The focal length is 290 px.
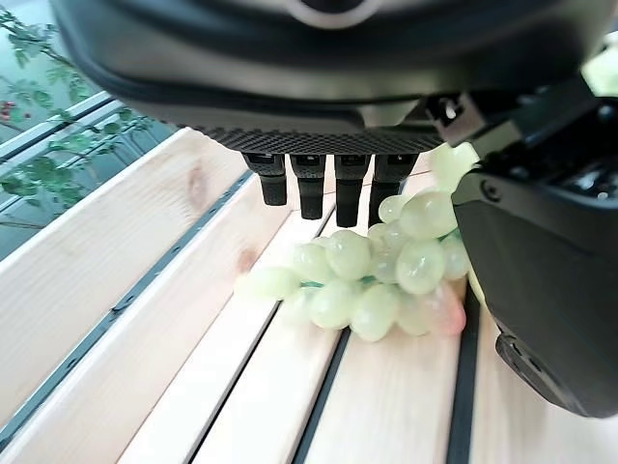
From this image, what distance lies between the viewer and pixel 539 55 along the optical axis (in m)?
0.04

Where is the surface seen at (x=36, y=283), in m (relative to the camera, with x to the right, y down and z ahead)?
(-0.179, 0.025, 0.181)

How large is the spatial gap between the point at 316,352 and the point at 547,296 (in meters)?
0.14

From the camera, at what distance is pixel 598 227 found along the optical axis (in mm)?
46

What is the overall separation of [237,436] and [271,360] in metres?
0.04

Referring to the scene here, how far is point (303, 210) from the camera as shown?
14.1 centimetres

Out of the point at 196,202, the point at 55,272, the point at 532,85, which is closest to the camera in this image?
the point at 532,85

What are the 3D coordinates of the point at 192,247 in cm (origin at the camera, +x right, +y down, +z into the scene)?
(-11.2, 0.4, 25.2)

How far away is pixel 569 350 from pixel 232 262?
250 millimetres

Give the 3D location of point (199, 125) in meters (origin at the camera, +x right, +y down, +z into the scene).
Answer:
(-0.026, -0.025, 0.062)

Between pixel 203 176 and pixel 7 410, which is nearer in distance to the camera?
pixel 7 410

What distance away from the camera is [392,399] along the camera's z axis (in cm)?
13.5

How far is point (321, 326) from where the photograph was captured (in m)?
0.17

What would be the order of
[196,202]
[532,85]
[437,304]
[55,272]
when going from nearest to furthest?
1. [532,85]
2. [437,304]
3. [55,272]
4. [196,202]

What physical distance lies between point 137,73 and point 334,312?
0.13 m

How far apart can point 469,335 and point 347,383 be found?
6.5 centimetres

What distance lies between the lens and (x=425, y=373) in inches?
5.36

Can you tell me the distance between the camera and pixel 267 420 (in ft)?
0.53

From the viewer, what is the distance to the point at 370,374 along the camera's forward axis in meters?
0.15

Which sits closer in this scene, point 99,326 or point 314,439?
point 314,439

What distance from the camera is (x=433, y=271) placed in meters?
0.14

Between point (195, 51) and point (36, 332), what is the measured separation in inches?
8.78

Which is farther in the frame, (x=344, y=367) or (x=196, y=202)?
(x=196, y=202)
